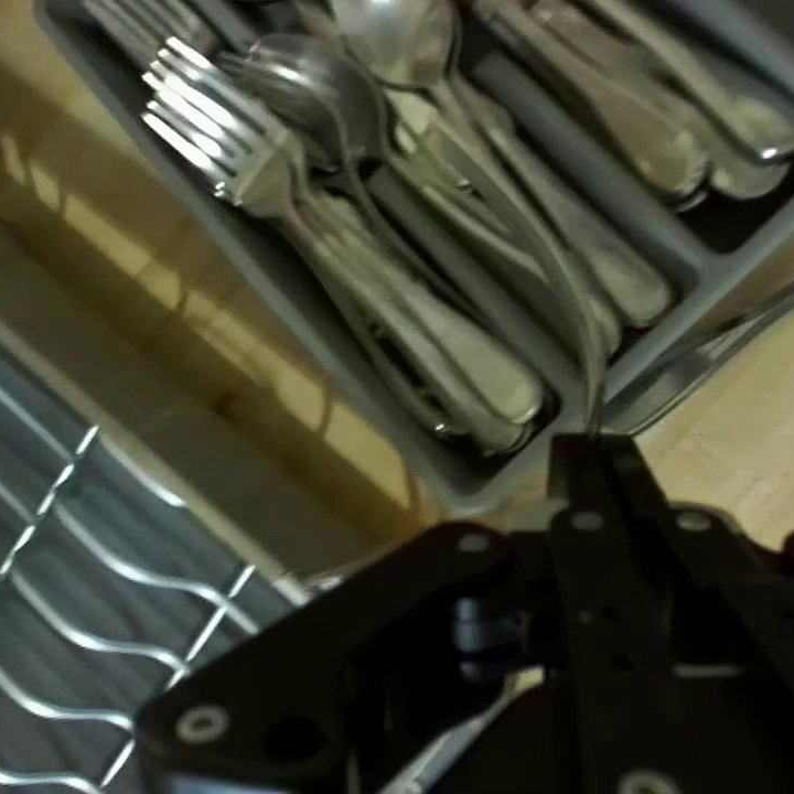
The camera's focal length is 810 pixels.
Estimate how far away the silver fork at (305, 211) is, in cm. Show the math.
Actual size ≈ 21.5 cm
Opposite edges: (153, 66), (527, 422)
Size in pixels = √((527 − 153)² + (422 − 66)²) = 516 px
Distance from the camera = focal length × actual size ÷ size in pixels = 810 × 21.5 ÷ 516 = 33.8 cm
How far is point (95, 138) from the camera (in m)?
0.398
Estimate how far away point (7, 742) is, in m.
0.351
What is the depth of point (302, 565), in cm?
23.3
